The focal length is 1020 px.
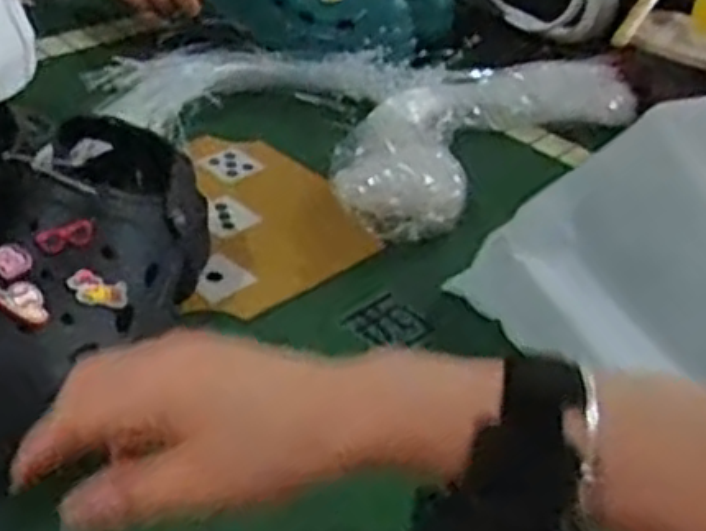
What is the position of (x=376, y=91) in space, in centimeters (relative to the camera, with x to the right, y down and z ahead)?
(2.4, -17.6, 102.0)

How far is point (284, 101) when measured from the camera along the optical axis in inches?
40.76

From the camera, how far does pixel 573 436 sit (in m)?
0.35

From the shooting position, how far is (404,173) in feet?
2.73

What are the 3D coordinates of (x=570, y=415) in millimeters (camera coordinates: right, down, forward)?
(75, 51, 357)

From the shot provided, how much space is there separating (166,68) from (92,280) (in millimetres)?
404

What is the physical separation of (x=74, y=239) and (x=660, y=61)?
796mm

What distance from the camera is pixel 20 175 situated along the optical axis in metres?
0.64

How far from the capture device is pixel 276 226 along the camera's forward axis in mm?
825

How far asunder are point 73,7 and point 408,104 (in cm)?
36.1

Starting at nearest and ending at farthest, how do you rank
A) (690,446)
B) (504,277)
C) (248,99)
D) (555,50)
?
1. (690,446)
2. (504,277)
3. (248,99)
4. (555,50)

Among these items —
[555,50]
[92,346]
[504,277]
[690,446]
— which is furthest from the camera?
[555,50]

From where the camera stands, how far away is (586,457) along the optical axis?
1.152 feet

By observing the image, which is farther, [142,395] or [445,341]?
[445,341]

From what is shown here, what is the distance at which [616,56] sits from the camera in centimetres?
115.3

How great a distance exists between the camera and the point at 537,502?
38.1 centimetres

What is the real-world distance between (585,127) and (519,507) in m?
0.74

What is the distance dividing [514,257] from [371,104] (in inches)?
13.25

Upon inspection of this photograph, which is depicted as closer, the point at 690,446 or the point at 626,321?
the point at 690,446

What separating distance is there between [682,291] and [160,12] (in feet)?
1.74

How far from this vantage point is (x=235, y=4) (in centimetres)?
108.9

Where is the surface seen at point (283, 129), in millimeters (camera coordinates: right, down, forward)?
(-72, -141, 1045)

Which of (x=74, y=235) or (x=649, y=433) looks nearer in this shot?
(x=649, y=433)
